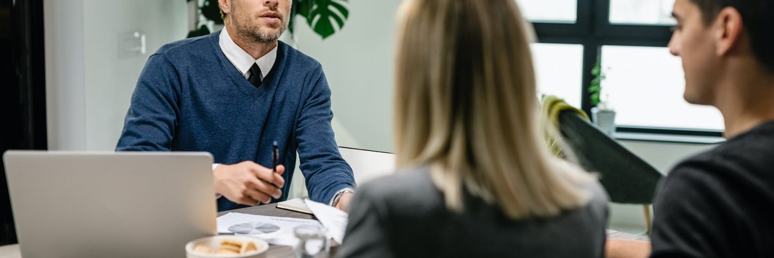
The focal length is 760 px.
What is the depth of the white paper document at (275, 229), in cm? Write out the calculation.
Edge pixels: (218, 216), (321, 225)
Physical size ≈ 21.5 cm
Size in pixels = √((321 − 218)² + (225 − 216)²) = 103 px
Depth = focal length × physical size / size in pixels = 760 × 21.5 / 103 = 158.6 cm
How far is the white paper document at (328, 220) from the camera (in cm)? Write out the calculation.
Edge pixels: (307, 199), (340, 244)
Physical size ≈ 11.6 cm
Size in pixels = √((340 − 307)² + (244 − 199)²) = 56 px
Depth = focal length × physical size / size in pixels = 760 × 11.6 / 56 = 157.4 cm
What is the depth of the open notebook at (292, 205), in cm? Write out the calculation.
Edge pixels: (275, 205), (312, 213)
Physical size ≈ 8.9 cm
Size in pixels = √((312 − 275)² + (213 − 205)²) = 38 px
Depth = focal length × physical size / size in pixels = 760 × 8.9 / 38 = 178.0 cm
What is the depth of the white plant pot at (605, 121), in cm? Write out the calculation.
Edge pixels: (608, 109), (609, 134)
Physical size ≈ 13.8 cm
Size in pixels = √((609 − 608)² + (134 − 109)²) = 25 px
Depth = focal length × physical size / size in pixels = 760 × 13.8 / 25 = 419.5 cm
